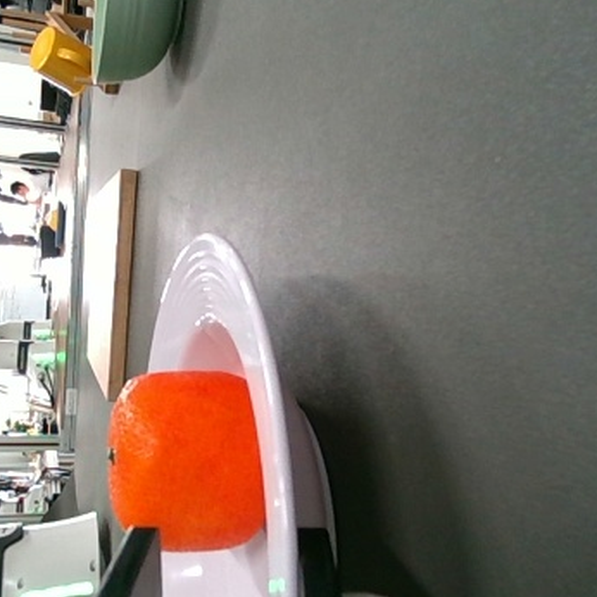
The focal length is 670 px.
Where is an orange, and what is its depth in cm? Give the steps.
Pixel: (183, 437)
Edges: (186, 371), (186, 549)
Size in pixels = 549 − 371 = 178 px
Real size ≈ 5.6 cm
Distance = focal length × real size / size in pixels = 670 × 5.6 / 178 = 21.1 cm
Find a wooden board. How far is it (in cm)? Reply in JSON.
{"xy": [106, 352], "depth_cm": 73.5}
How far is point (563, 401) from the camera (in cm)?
11.8
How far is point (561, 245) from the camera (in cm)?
12.0
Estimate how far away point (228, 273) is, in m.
0.20
